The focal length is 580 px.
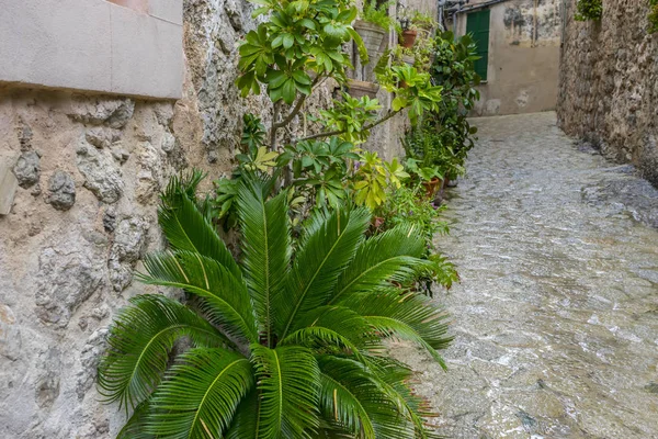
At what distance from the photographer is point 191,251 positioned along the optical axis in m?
2.09

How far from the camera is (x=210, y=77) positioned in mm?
2514

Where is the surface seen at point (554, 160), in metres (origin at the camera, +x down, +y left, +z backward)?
(-0.94, -3.61, -9.23)

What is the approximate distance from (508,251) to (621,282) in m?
1.07

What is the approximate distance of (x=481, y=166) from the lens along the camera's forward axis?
9484 mm

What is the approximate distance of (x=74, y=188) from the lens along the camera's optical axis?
1709mm

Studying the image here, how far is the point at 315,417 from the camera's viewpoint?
184 cm

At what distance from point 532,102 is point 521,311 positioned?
13054 mm

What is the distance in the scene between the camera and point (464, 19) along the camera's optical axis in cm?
1753

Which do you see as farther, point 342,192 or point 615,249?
point 615,249

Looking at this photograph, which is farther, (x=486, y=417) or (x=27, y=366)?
(x=486, y=417)

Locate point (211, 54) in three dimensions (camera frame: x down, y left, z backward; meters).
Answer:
(-0.72, 0.51, -2.52)

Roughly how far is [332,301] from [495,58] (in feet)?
51.4

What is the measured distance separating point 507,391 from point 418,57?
4.95m

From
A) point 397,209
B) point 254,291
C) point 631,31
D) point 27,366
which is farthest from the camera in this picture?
point 631,31

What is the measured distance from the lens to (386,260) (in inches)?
96.0

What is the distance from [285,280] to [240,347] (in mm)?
320

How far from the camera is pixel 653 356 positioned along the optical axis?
3.37 metres

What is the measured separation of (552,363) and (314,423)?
1998 mm

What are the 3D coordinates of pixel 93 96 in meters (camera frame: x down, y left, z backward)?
(-0.38, 0.72, -1.77)

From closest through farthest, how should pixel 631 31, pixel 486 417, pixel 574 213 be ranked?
pixel 486 417, pixel 574 213, pixel 631 31

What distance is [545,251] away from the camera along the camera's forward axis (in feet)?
17.4

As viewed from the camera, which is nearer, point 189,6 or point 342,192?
point 189,6
